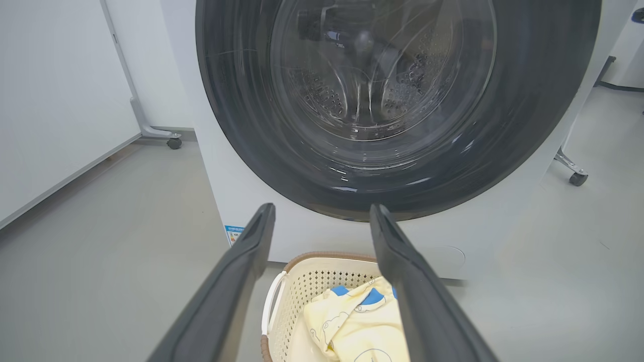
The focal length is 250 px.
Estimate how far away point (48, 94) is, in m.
0.71
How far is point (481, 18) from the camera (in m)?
0.29
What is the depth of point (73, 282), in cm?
55.8
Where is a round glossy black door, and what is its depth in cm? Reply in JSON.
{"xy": [241, 125], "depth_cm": 36.5}
